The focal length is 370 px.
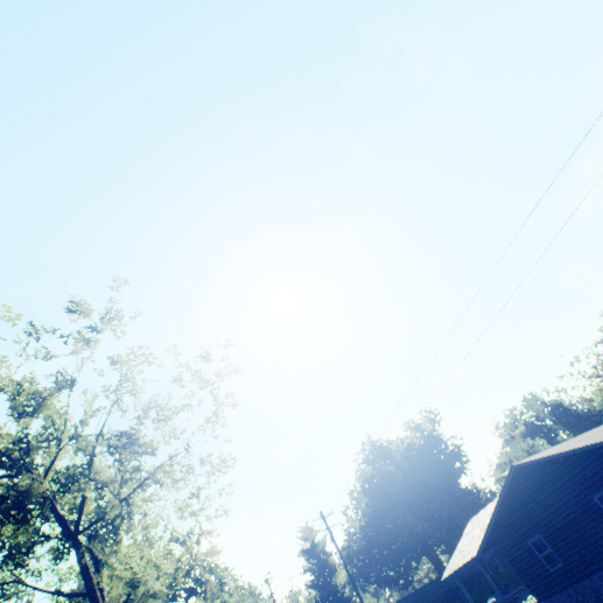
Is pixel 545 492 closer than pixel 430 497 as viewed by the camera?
Yes

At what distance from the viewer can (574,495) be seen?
58.4ft

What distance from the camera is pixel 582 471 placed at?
1753 cm

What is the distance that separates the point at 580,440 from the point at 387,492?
58370mm

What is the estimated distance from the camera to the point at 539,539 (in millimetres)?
22268

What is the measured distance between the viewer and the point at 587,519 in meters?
17.3

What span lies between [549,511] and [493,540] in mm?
4589

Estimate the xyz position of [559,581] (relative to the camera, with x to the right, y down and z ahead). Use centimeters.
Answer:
(1362, 1492, 1828)

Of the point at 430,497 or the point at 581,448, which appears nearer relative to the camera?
the point at 581,448

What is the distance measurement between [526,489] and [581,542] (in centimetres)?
317

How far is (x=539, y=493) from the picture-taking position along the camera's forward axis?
758 inches

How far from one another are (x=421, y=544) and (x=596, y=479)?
188ft

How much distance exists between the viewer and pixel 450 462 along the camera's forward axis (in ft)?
215

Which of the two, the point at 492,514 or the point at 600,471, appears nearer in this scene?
the point at 600,471

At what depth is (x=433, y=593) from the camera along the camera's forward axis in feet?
171

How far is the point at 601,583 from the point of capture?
47.7 ft

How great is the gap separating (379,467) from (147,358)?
6811 cm

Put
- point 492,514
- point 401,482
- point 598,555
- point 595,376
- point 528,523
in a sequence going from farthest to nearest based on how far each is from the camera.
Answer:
point 401,482 > point 595,376 > point 492,514 > point 528,523 > point 598,555

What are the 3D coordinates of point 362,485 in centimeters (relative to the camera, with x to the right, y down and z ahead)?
(1260, 3861, 7405)

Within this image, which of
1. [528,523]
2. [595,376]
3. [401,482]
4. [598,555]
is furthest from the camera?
[401,482]

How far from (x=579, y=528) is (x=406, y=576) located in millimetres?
62355

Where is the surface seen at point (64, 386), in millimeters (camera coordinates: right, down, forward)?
(-10559, 3978, 16851)

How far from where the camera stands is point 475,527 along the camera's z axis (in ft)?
84.5
